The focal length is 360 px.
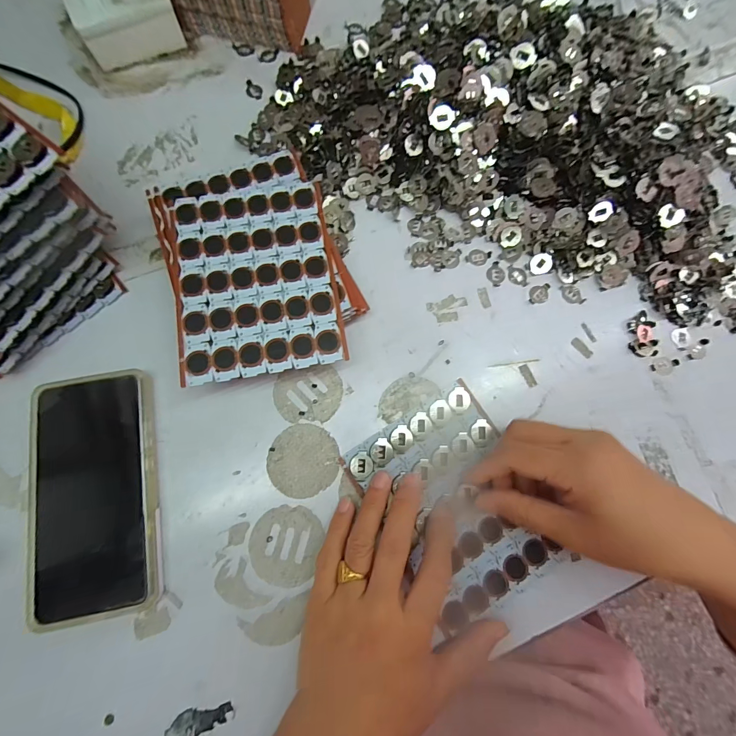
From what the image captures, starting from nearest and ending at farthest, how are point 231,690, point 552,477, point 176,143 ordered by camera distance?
point 552,477 < point 231,690 < point 176,143

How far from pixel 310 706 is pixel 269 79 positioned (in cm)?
51.4

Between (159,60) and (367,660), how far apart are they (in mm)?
548

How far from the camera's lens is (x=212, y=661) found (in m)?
0.24

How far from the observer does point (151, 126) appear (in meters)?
0.34

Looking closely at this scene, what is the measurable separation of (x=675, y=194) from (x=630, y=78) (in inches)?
3.99

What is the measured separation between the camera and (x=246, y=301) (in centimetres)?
26.4

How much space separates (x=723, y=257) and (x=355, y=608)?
1.384ft

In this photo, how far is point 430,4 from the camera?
38.4cm

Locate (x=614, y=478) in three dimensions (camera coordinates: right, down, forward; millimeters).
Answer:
(137, 62, 199)

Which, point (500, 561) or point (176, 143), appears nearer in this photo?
point (500, 561)

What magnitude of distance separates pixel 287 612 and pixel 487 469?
171mm

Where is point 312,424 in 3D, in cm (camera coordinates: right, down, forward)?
(-4.4, 4.4, 28.1)

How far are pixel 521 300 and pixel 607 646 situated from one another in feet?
1.13

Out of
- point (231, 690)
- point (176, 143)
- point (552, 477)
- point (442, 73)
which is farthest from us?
point (176, 143)

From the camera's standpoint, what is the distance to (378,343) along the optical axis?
300mm

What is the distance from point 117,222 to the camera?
314mm

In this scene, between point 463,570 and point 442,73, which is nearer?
point 463,570

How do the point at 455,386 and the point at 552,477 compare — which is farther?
the point at 455,386

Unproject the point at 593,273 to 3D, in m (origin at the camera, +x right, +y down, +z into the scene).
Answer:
(0.197, -0.083, 0.313)

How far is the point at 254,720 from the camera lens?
235 mm

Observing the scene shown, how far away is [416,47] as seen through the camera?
12.38 inches

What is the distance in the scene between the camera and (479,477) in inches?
9.90
